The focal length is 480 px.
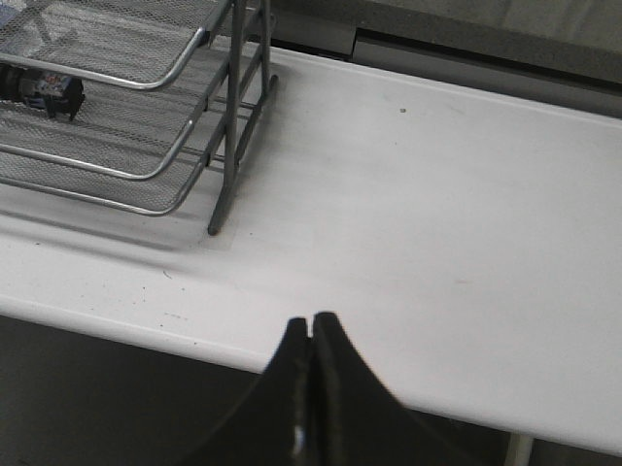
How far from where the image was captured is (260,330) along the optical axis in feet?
1.303

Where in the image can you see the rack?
(186,146)

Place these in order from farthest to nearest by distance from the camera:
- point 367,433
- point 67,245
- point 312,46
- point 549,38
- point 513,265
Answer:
1. point 312,46
2. point 549,38
3. point 513,265
4. point 67,245
5. point 367,433

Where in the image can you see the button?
(42,92)

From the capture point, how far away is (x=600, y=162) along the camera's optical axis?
609 mm

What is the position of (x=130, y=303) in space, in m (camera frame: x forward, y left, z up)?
(0.397, 0.146, -0.067)

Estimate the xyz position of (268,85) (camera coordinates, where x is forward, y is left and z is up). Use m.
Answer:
(0.590, 0.048, 0.167)

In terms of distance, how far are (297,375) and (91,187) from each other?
0.415m

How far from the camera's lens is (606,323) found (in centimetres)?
44.6

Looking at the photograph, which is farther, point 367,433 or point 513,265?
point 513,265

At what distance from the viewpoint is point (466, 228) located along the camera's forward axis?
1.653 ft

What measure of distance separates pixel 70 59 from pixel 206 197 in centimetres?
17.8

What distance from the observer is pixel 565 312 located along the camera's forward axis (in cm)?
44.9

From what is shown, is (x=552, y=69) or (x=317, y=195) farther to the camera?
(x=552, y=69)

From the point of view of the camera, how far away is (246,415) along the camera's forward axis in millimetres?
72

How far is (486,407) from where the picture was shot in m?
0.379

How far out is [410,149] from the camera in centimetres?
57.8

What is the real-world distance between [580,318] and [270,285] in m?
0.288

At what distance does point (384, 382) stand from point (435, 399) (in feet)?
0.137
